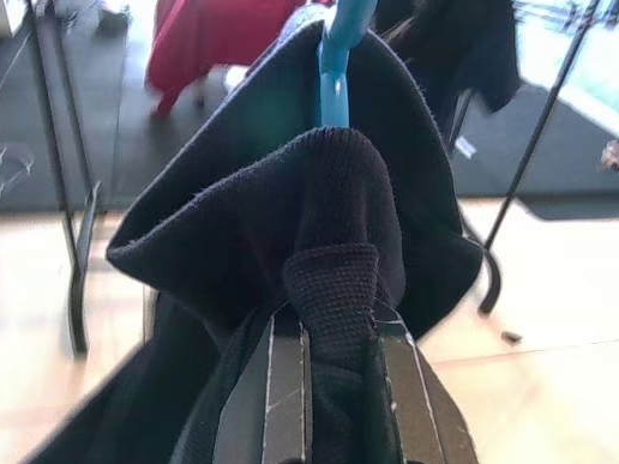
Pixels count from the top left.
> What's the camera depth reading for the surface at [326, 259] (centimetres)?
8.5 centimetres.
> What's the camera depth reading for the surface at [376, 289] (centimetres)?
8.7 centimetres.
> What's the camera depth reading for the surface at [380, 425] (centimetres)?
7.0 centimetres.
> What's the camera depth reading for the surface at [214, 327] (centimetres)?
11.7 centimetres.
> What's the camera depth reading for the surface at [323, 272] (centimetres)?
8.4 centimetres.
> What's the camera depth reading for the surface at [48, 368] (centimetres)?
93.6 centimetres.
